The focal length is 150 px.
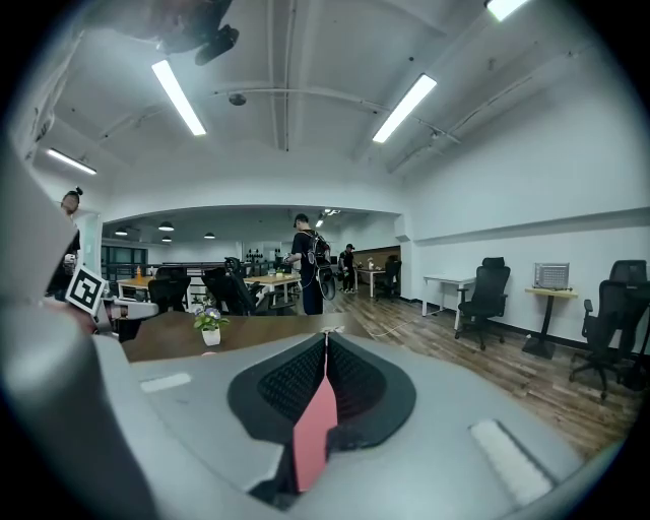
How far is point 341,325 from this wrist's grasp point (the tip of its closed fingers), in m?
0.663

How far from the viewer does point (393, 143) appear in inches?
93.83

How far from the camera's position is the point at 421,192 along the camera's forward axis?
2773 mm

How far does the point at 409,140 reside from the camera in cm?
222.3

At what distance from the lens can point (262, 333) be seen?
23.88 inches

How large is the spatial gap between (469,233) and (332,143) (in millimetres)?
2955

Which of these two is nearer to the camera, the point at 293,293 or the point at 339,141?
the point at 339,141

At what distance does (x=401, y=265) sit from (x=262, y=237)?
168.40 inches

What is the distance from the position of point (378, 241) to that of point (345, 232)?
1.897 meters

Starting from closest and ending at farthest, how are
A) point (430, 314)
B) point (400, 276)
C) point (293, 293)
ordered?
point (430, 314), point (400, 276), point (293, 293)

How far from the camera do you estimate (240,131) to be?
6.937 feet

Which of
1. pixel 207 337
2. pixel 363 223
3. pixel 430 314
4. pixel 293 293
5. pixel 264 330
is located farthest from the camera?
pixel 363 223

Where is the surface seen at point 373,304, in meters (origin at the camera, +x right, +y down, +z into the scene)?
(1.024, 1.065, 3.324)

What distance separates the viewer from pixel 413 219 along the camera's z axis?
10.113 feet

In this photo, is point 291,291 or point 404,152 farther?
point 291,291

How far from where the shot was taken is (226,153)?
7.907ft

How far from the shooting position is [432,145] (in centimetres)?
192.4

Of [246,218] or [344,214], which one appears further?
[344,214]

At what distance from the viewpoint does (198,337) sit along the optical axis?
1.609 feet

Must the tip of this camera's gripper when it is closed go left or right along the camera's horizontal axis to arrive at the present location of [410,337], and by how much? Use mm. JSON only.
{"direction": "right", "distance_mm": 1103}

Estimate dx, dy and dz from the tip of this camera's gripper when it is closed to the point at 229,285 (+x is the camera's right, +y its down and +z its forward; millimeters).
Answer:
(-1171, 287, 1519)

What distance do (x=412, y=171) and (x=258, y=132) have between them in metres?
3.286

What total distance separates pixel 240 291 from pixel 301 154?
9.329ft

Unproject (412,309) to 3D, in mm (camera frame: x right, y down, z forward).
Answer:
(1702, 1045, 2770)

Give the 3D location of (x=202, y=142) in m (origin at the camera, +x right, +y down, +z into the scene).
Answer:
(-2.540, -2.325, 2.141)

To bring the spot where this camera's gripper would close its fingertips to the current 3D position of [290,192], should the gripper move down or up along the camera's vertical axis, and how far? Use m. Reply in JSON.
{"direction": "up", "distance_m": 1.285}

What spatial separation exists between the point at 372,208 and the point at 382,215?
1.414 metres
